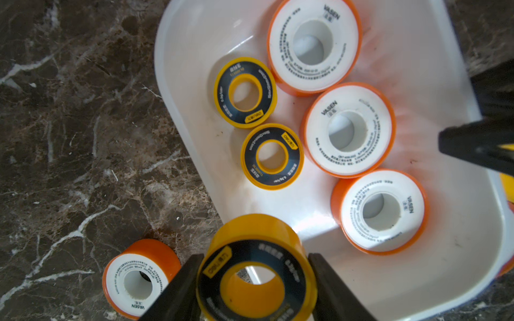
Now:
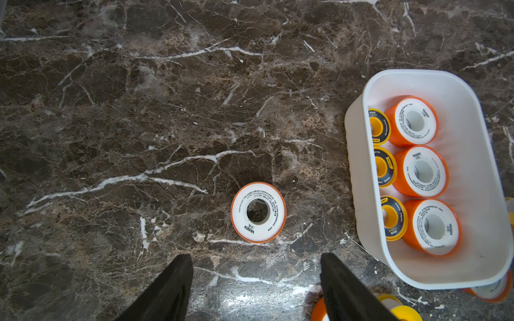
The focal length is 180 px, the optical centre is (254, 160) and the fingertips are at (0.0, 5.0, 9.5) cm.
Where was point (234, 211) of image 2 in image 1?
[111, 293]
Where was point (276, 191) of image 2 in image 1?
[147, 254]
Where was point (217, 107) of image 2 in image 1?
[46, 170]
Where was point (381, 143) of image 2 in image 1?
[267, 115]
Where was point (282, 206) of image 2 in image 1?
[160, 269]
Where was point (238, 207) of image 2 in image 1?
[115, 288]
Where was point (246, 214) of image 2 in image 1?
[128, 292]
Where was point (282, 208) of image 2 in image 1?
[161, 271]
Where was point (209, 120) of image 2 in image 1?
[47, 191]
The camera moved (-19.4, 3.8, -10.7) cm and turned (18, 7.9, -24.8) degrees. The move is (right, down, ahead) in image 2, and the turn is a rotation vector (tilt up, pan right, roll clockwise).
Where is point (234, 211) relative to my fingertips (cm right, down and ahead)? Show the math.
Match in image 1: (111, 293)
Lens distortion: small
Corrected for the turn = (111, 293) rotated by (-18, -7.9, 24.8) degrees = (-79, 316)
Disparity in x = -79 - 234 = -313 px
Pixels from centre = -79 - 254 = -333 px
Depth = (focal length × move right - pixels from centre × move ahead) / disparity = (180 × (-19.4) - (-333) × (-10.7)) / (-313) = (-3492 - 3563.1) / (-313) = -7055.1 / (-313) = 22.5 cm
Right of the camera ≈ -2.6 cm
Down from the camera ≈ 6.0 cm
From the fingertips = (right, down, depth) - fingertips = (-2.6, 6.0, 22.5) - (0.0, 5.0, 9.5) = (-2.6, 1.0, 13.0) cm
Would closing now pinch that exact spot? no
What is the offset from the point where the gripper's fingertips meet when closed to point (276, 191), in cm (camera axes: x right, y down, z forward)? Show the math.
Match in image 1: (147, 254)
Lens distortion: small
Corrected for the turn = (147, 254) rotated by (-18, -7.9, 24.8) degrees = (24, 273)
Disparity in x = 24 - 276 = -252 px
Pixels from centre = 24 - 254 = -230 px
Depth = (focal length × move right - pixels from centre × move ahead) / disparity = (180 × (-19.4) - (-230) × (-10.7)) / (-252) = (-3492 - 2461) / (-252) = -5953 / (-252) = 23.6 cm
Right of the camera ≈ 2.9 cm
Down from the camera ≈ 3.9 cm
From the fingertips = (right, down, depth) - fingertips = (2.9, 3.9, 23.6) - (0.0, 5.0, 9.5) = (2.9, -1.1, 14.1) cm
Would closing now pinch that exact spot? no
